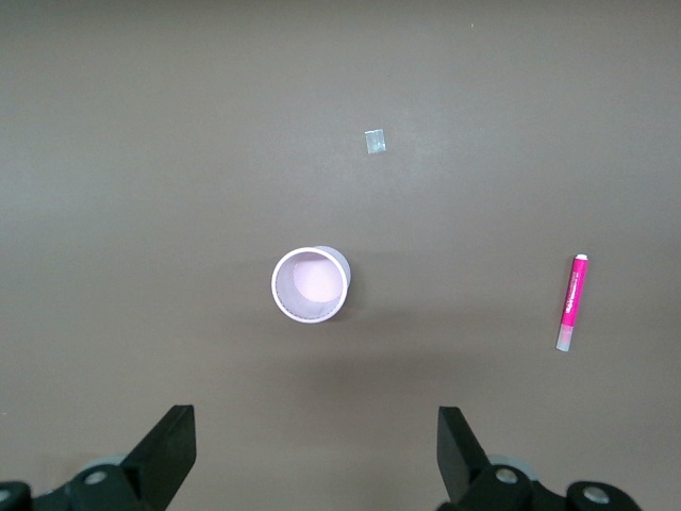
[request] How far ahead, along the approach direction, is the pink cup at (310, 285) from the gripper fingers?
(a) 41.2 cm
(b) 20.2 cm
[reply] (a)
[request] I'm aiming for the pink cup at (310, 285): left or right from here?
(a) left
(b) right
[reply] (a)
